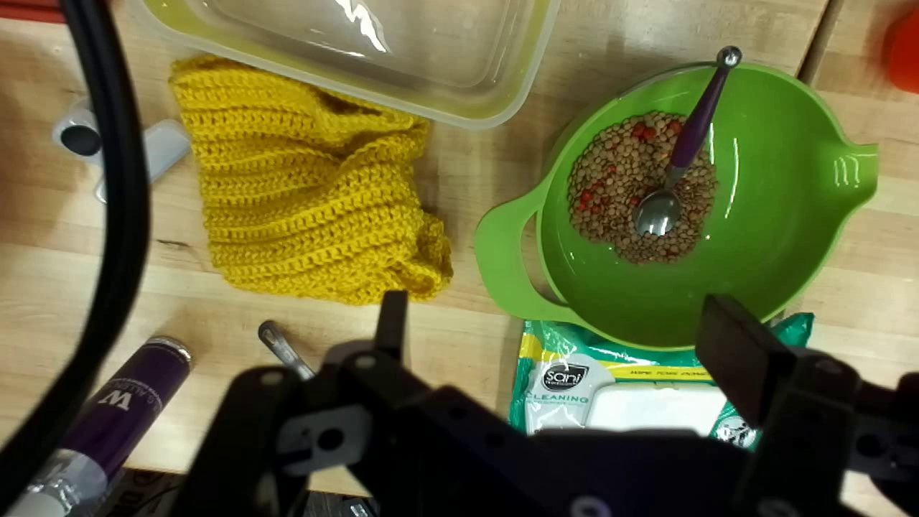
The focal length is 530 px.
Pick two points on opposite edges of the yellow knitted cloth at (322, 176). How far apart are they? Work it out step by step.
Physical span ~ 15.6 cm
Edge pixels: (202, 198), (413, 160)
Span in the image = sqrt((413 - 202)**2 + (198 - 160)**2) = 214 px
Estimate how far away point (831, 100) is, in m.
0.378
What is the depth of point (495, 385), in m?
0.485
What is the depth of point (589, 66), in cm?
36.8
